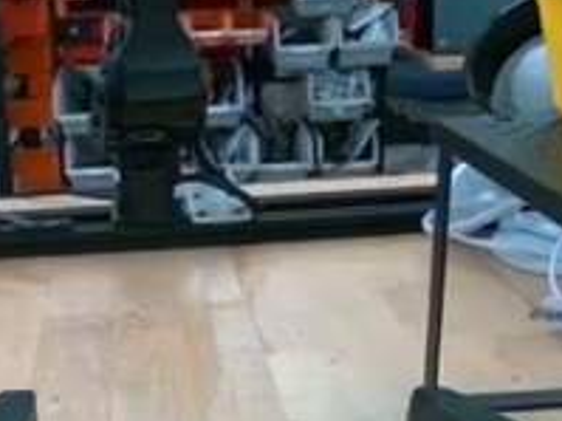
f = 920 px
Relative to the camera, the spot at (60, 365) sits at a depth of 54.1 centimeters.
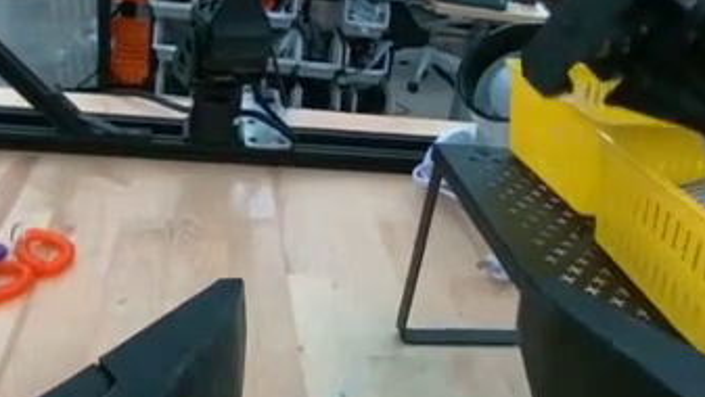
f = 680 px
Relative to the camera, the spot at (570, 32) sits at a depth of 25.3 centimeters.
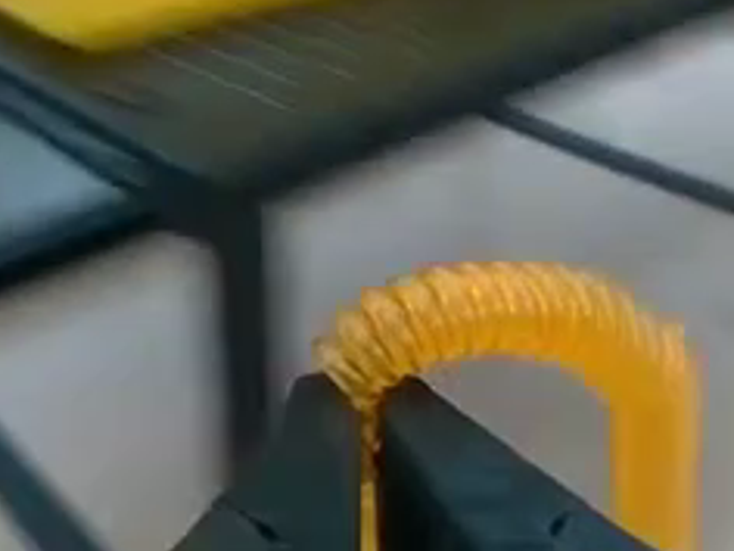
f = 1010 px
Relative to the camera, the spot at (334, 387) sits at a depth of 10.2 centimeters.
